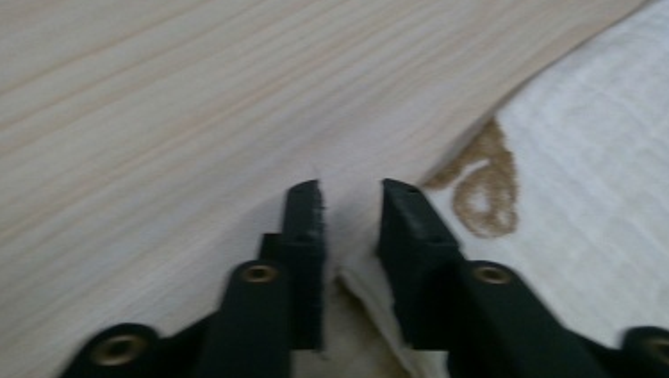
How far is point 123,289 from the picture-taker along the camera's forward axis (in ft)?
0.348

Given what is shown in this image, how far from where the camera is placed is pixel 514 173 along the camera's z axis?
127 mm

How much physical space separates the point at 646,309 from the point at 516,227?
0.040 metres

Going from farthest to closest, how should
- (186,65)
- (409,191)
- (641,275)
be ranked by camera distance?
(186,65) > (641,275) > (409,191)

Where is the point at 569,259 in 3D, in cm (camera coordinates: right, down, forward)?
(6.9, 2.1, 11.6)

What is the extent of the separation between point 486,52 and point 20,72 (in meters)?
0.171

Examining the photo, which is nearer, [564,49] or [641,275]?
[641,275]

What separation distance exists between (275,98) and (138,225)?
0.061 m

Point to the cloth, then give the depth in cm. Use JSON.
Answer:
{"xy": [618, 197], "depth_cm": 12.6}

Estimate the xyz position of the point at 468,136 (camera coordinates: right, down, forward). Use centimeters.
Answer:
(4.5, -1.8, 13.2)

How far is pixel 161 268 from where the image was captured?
10.9cm

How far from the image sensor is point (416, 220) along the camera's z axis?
3.17 inches

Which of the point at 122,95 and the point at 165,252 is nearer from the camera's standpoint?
the point at 165,252

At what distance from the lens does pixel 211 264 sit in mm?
110

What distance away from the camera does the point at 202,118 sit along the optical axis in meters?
0.130

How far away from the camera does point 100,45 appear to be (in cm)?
14.0

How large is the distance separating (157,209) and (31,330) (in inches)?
1.79

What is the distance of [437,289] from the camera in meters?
0.075
